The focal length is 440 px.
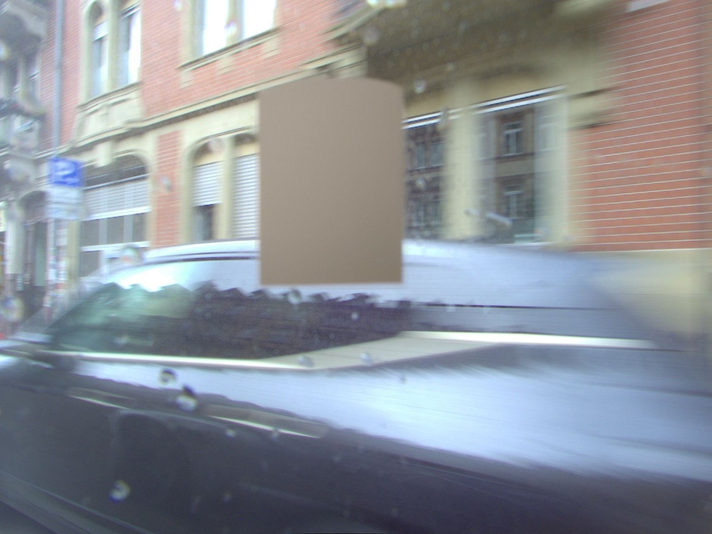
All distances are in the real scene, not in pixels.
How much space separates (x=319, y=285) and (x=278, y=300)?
17 cm

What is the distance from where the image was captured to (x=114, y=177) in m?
9.93

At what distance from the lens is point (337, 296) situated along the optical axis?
158cm

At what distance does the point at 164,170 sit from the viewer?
26.9 ft

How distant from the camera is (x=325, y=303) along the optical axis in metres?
1.70

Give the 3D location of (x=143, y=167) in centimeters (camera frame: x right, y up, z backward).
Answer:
(-452, 202, -913)

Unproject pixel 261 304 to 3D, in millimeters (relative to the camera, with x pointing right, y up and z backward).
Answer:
(-391, -147, -1778)

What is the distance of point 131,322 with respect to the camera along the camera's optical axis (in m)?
3.18

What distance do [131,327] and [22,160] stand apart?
1012 cm

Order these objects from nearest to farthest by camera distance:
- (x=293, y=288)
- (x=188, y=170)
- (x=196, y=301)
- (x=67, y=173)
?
(x=293, y=288), (x=196, y=301), (x=67, y=173), (x=188, y=170)

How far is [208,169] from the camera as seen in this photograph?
785 centimetres

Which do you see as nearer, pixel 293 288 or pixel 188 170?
pixel 293 288

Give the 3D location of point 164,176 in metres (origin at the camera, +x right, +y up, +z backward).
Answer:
(-3.66, 1.65, -8.23)

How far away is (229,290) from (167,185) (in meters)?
7.14

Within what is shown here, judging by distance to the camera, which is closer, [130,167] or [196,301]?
[196,301]

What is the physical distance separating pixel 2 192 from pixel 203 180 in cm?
803

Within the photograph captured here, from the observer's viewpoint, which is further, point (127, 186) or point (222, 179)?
point (127, 186)

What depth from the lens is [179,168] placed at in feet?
26.2

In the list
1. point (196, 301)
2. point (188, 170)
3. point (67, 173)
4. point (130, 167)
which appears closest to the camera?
point (196, 301)

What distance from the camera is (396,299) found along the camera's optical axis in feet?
5.15

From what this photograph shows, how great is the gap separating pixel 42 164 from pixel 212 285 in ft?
38.1

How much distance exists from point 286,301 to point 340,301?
22 cm

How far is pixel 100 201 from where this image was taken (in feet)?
32.1
